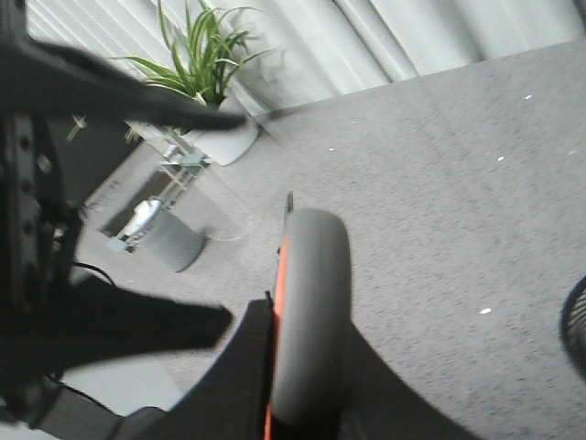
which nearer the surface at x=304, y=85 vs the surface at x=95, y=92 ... the surface at x=95, y=92
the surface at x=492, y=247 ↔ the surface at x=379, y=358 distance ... 40.1 centimetres
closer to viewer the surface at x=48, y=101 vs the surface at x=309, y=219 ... the surface at x=309, y=219
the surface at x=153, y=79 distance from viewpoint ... 119.6 centimetres
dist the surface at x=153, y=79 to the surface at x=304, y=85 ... 42.1 centimetres
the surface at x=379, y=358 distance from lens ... 8.3 centimetres
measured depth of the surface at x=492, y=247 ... 44.3 centimetres
